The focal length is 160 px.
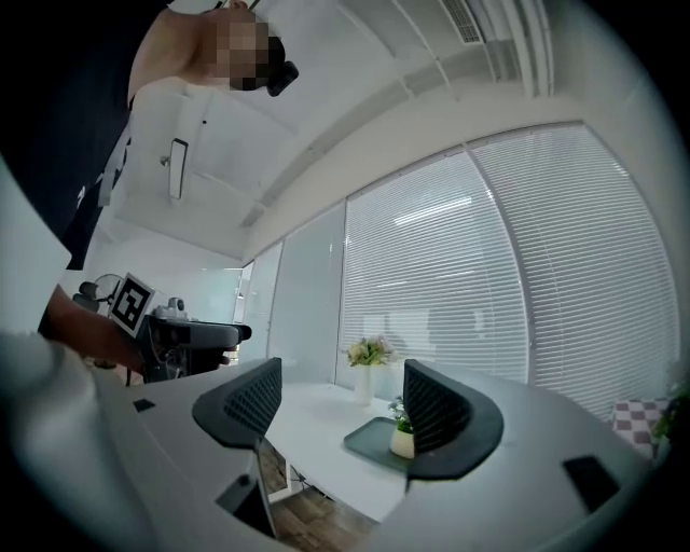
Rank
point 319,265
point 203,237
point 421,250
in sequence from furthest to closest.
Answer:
point 203,237
point 319,265
point 421,250

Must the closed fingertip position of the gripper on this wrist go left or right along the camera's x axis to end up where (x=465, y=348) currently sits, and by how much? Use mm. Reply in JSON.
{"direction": "right", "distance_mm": 549}

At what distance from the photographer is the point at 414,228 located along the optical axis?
91.9cm

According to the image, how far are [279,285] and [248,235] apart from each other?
2475 mm

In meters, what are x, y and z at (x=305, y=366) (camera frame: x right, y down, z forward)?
(-0.297, 0.719, 1.186)

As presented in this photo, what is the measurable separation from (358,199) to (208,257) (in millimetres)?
3137

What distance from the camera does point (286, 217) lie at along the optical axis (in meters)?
2.20

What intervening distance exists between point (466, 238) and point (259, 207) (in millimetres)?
3373

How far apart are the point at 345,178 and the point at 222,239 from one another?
117.04 inches

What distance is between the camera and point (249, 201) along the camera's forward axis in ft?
8.74

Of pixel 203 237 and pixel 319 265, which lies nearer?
pixel 319 265

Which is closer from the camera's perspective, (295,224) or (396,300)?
(396,300)

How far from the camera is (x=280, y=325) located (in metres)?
1.56

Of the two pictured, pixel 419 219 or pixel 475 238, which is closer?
pixel 475 238

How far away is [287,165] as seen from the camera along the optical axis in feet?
6.80

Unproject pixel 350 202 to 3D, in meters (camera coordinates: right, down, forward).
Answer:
(0.070, -0.653, 1.379)

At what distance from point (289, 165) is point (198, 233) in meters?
2.25

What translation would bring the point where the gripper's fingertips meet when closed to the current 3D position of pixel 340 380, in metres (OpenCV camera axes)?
(-0.012, 0.624, 0.848)

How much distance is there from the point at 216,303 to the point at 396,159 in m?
3.62

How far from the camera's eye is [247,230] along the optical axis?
3.47 meters

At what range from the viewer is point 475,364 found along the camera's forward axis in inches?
21.17

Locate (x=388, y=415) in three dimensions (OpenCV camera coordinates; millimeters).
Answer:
(187, 575, 537)

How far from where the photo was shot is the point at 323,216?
5.211 ft

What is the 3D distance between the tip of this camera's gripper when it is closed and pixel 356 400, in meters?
0.80

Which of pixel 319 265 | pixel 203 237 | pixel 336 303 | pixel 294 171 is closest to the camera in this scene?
pixel 336 303

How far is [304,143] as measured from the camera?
1776mm

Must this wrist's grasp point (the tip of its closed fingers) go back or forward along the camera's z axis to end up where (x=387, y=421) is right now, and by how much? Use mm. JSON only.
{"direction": "forward", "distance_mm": 370}
